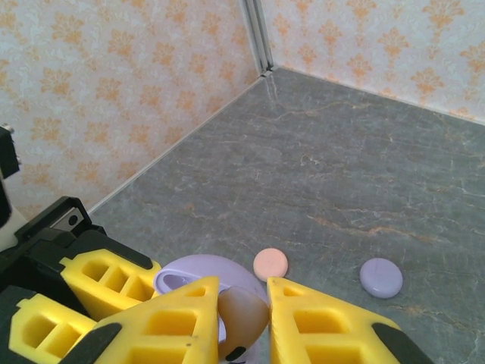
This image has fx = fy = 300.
1. Do you know how wide the lilac puck at (x=380, y=277) is?
Roughly 0.049 meters.
